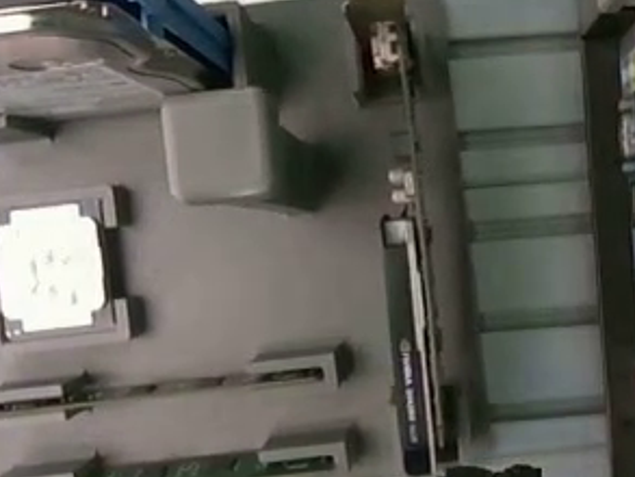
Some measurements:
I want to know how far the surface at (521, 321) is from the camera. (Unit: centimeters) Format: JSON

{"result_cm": 36.3}

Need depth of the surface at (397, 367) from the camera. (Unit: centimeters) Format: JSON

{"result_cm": 29.1}

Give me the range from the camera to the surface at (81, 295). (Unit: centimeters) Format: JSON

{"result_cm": 36.7}

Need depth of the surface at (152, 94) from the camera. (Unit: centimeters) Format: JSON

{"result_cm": 33.3}

